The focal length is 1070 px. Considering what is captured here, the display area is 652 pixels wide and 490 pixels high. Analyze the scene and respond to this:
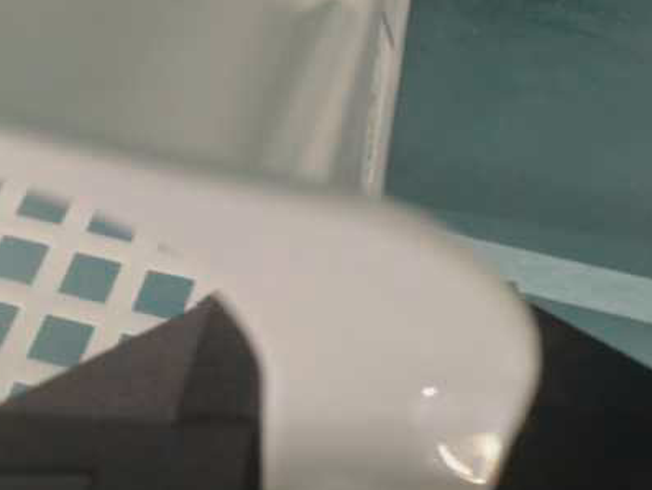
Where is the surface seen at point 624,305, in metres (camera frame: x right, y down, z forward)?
(0.064, 0.013, 0.228)

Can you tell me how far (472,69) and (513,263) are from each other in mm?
47

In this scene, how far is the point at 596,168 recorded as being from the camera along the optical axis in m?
0.210

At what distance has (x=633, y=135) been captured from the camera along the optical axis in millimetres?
205

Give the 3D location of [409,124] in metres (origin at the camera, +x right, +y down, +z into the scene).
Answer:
(0.017, -0.024, 0.213)

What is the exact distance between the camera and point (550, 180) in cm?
21.4

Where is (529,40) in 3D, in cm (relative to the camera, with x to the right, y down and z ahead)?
(3.8, -3.8, 19.8)

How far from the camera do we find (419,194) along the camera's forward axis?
0.223 meters

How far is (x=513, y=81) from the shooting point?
8.00 inches

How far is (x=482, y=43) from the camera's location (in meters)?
0.200

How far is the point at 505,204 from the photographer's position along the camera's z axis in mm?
220

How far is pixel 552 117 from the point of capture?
206 millimetres

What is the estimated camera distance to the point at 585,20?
7.61 inches
